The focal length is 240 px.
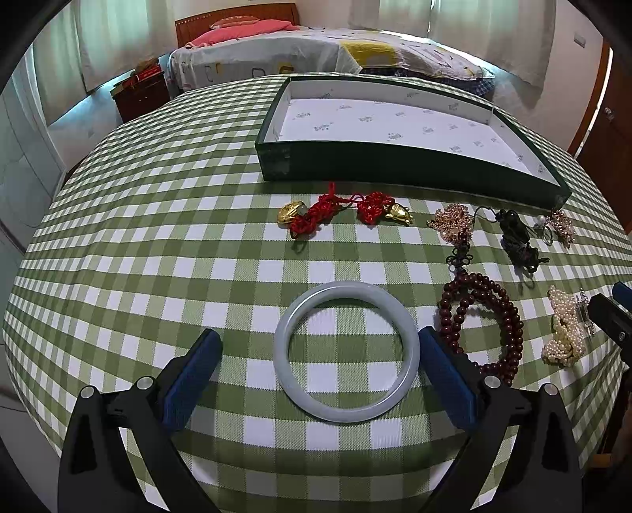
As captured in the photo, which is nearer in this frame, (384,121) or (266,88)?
(384,121)

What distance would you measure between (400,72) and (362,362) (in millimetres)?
826

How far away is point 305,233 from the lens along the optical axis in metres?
0.15

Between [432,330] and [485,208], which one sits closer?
[432,330]

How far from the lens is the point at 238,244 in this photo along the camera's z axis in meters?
0.14

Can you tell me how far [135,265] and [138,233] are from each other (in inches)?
1.27

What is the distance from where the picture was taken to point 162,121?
0.29 m

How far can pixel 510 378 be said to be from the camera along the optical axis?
8.7 cm

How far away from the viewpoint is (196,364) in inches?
3.28

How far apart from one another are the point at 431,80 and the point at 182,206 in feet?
3.29

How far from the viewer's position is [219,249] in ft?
0.47

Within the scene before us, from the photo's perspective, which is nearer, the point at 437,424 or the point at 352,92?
the point at 437,424

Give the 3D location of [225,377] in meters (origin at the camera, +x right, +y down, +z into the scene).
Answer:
(-0.045, 0.055, 0.101)

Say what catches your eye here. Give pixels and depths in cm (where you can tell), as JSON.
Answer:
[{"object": "green box", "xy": [395, 166], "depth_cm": 15.9}, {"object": "checked tablecloth", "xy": [158, 245], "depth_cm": 14.5}, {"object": "pale bangle", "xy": [347, 351]}, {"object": "dark red beads", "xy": [490, 328], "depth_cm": 11.2}]

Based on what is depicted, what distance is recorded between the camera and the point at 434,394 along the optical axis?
0.312ft

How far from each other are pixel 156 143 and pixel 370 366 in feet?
1.14

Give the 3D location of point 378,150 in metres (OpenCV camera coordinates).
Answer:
(0.040, -0.077, 0.147)

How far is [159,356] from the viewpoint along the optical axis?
4.11 inches
